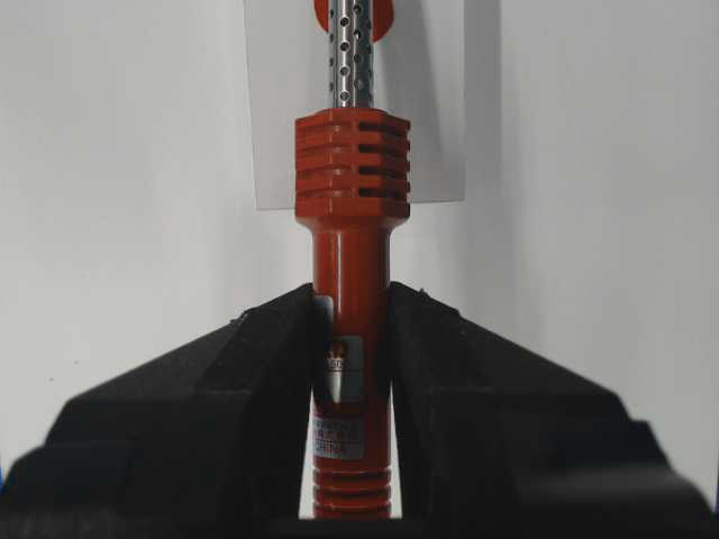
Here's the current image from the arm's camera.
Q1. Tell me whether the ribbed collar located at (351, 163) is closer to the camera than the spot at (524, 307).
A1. yep

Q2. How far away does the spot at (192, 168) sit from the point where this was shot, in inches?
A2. 8.0

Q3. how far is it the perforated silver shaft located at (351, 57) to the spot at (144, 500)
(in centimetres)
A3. 11.2

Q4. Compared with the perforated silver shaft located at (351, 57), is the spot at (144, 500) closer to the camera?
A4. yep

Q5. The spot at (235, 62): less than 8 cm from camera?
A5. nope

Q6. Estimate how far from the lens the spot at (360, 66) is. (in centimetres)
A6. 15.5

